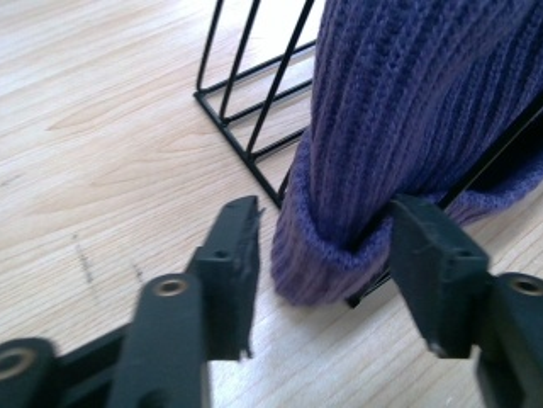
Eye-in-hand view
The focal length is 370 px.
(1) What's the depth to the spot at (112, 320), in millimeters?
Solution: ~169 millimeters.
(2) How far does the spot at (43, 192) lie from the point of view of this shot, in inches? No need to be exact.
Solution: ~8 inches.
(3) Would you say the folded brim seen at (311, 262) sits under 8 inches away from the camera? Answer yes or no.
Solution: Yes.
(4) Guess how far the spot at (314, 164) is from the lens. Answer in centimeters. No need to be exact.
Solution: ~11 centimeters.
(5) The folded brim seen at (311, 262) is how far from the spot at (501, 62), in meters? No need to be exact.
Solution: ~0.08 meters.
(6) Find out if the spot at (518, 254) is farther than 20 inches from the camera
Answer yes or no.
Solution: No.
